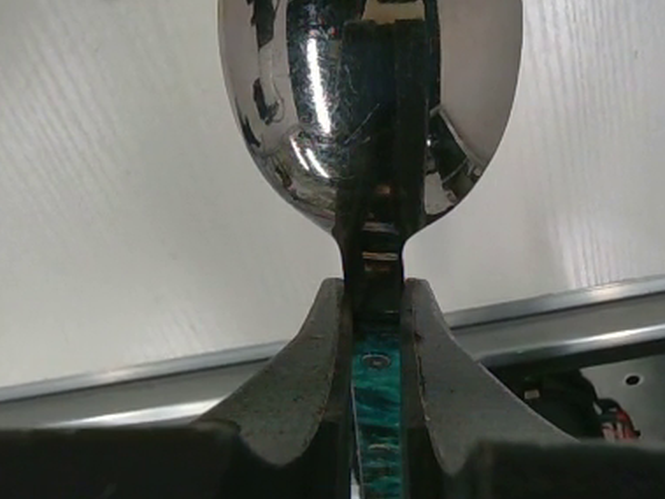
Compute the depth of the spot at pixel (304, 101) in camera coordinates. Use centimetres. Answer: Roughly 12.0 cm.
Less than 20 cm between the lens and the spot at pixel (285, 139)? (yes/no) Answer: yes
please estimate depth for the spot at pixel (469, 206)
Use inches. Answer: 11.4 in from the camera.
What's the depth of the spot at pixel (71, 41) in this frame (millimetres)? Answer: About 256 mm.
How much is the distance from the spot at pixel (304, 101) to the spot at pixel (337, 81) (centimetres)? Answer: About 0.7 cm apart.
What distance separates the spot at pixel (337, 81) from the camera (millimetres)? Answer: 117 mm or so.
